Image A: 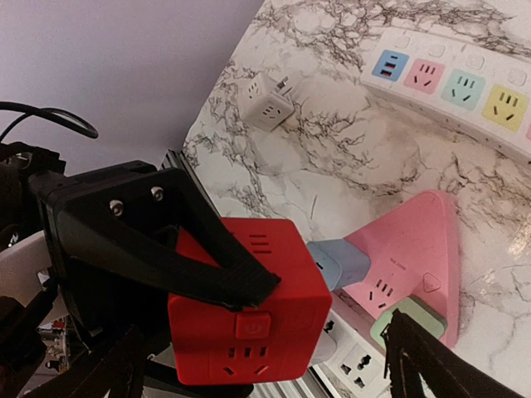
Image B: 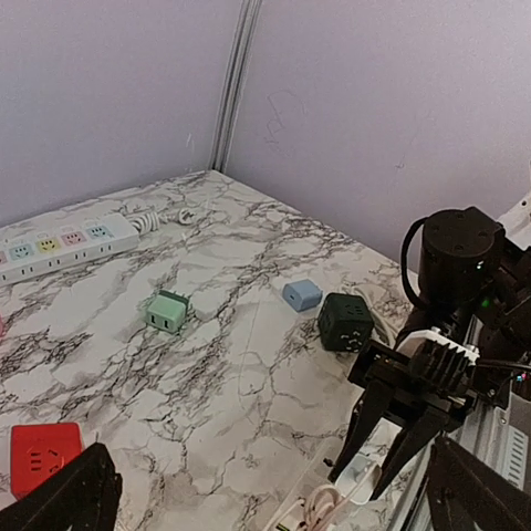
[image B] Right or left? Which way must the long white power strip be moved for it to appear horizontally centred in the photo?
right
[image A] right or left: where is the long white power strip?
right
